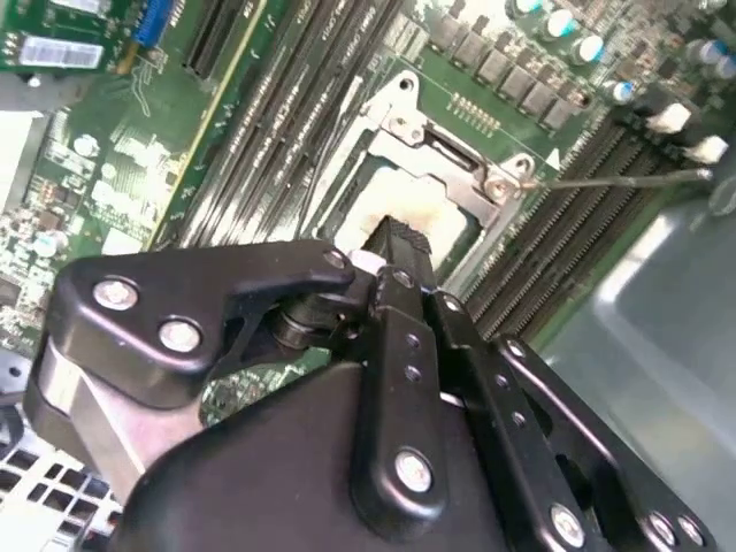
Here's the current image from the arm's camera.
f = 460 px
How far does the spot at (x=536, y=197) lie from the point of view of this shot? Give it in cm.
18.9
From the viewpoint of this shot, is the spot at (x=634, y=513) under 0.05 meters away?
Nope.
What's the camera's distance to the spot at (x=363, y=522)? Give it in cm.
6.2
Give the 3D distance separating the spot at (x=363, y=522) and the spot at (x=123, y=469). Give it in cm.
3.4
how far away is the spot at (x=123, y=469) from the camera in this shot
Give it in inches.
2.5
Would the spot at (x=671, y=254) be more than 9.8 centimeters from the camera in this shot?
Yep.
